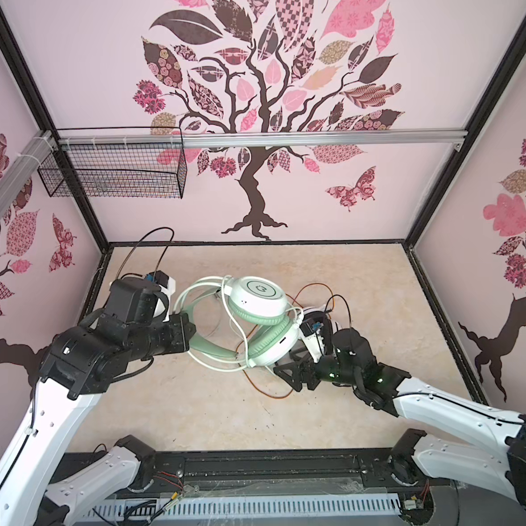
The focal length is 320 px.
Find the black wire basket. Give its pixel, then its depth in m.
(149, 171), 0.807 m
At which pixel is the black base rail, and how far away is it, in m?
(293, 473), 0.768 m
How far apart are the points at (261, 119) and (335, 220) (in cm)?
48.0
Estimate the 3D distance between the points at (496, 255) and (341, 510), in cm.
74.8
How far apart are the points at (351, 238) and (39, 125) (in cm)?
106.6
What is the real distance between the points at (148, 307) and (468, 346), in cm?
98.4
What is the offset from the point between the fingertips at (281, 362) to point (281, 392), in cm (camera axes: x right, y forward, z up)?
0.8, 7.8, -10.3
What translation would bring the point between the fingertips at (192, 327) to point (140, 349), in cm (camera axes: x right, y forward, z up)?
-5.0, -17.1, -0.4
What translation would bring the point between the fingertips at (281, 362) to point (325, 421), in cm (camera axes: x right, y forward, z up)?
11.6, 3.2, -16.1
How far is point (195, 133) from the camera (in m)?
0.944
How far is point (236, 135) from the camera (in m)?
0.954
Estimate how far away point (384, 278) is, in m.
1.137
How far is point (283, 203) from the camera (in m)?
1.163
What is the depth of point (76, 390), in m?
0.381
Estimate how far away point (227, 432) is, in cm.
81.5
